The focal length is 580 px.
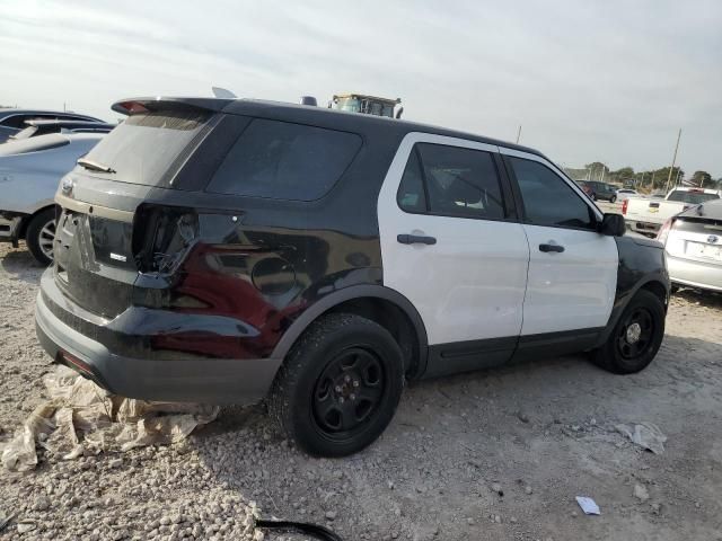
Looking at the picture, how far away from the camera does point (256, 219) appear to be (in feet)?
8.71

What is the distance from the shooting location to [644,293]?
492cm

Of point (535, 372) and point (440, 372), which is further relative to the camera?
point (535, 372)

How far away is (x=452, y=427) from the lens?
12.2 ft

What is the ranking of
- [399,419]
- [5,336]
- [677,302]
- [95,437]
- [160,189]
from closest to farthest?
[160,189]
[95,437]
[399,419]
[5,336]
[677,302]

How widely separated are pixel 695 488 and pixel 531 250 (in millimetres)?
1643

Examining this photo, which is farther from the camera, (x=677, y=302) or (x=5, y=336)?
(x=677, y=302)

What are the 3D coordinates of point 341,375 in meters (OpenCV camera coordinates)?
(-0.11, 0.56, 3.11)

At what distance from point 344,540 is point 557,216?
265 cm

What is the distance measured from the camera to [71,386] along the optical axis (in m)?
3.64

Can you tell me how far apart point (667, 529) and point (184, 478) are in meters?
2.41

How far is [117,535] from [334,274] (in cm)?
147

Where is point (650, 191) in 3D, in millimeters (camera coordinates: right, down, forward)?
(27022, -7427, 54625)

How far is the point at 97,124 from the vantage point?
31.1ft

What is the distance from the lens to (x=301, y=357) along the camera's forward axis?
287 cm

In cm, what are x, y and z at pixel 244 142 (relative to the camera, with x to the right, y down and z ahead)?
(-55, -60, 276)

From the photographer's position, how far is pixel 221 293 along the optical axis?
8.51 ft

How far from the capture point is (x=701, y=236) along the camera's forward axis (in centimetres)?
733

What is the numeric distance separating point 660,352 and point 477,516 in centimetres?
367

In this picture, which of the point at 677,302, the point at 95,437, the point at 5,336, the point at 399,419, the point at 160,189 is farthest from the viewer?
the point at 677,302

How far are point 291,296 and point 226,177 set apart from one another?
628 millimetres

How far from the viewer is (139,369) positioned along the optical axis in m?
2.54

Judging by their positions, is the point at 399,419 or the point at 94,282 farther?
the point at 399,419
